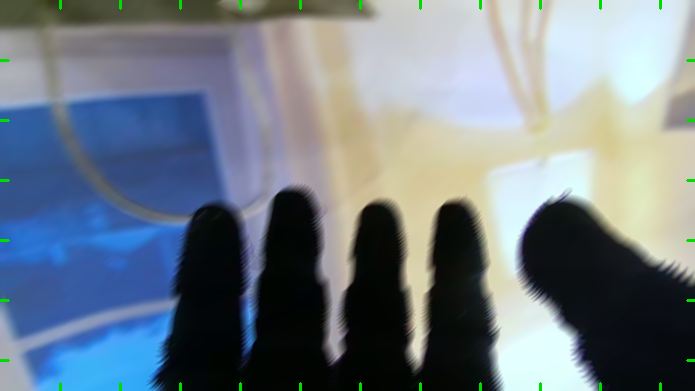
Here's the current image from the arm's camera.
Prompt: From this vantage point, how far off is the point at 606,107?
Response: 584 millimetres.

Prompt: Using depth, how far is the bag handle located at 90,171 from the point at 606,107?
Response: 720 millimetres.

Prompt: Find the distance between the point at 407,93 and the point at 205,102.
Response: 239 millimetres.

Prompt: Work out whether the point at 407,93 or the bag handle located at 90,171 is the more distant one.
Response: The point at 407,93.

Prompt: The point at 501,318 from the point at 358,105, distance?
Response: 424 millimetres.

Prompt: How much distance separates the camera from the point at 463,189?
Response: 507 millimetres.

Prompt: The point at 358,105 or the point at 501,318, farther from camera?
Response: The point at 501,318.

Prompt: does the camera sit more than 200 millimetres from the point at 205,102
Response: Yes.

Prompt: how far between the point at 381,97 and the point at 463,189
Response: 177 millimetres.

